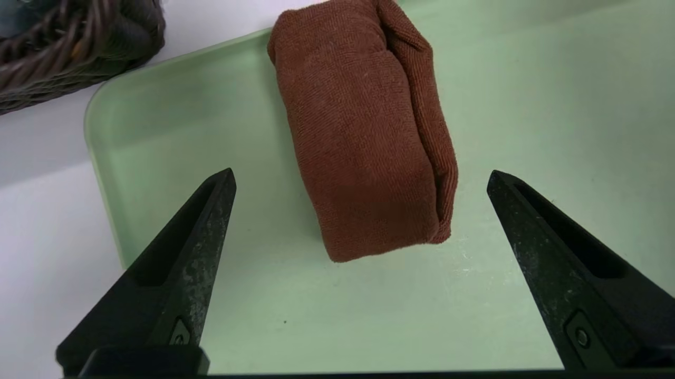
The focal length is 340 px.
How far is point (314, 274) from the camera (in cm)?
22.1
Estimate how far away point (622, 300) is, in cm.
6.9
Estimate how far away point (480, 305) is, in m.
0.215
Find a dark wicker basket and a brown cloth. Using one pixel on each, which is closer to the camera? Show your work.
Dark wicker basket: at (97, 37), depth ≈ 12.8 cm
Brown cloth: at (350, 50), depth ≈ 16.0 cm
Comparison: 12.8 < 16.0
Closer to the camera: dark wicker basket
